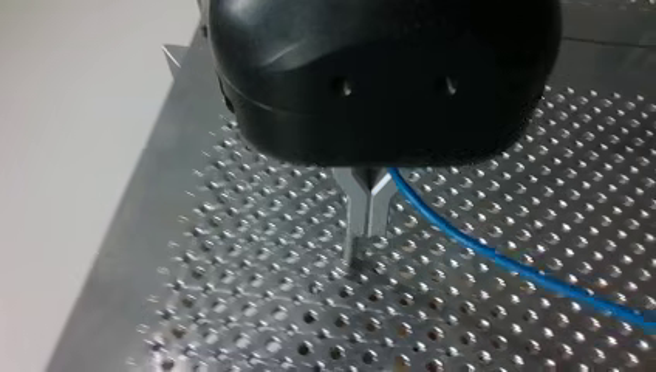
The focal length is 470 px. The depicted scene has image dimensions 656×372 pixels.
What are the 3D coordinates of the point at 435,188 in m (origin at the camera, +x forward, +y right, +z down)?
(0.356, 0.077, -0.009)

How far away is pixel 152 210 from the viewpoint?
341mm

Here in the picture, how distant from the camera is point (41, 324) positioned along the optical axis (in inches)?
11.65

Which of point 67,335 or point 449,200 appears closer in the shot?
point 67,335

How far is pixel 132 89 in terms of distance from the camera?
1.337 ft

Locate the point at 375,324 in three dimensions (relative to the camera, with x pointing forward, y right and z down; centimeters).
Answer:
(30.3, 2.7, 8.0)

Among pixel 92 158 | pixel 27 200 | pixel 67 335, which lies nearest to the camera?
pixel 67 335

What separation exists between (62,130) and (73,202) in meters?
0.072

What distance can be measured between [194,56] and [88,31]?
110mm

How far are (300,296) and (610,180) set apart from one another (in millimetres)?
252

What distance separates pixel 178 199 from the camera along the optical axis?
0.346 meters

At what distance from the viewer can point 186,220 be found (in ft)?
1.104

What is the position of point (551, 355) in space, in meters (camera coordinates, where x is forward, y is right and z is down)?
(0.293, 0.135, 0.096)

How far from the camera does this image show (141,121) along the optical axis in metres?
0.389

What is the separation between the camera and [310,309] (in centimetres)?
30.5

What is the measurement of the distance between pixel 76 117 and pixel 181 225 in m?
0.144

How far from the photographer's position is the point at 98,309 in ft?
0.992

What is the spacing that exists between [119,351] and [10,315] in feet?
0.255

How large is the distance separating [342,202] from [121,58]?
9.83 inches

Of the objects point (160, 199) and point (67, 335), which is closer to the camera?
point (67, 335)

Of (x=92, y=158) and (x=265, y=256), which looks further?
(x=92, y=158)

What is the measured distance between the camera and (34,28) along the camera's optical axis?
0.442 meters

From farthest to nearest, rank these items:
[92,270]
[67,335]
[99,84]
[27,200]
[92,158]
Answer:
1. [99,84]
2. [92,158]
3. [27,200]
4. [92,270]
5. [67,335]
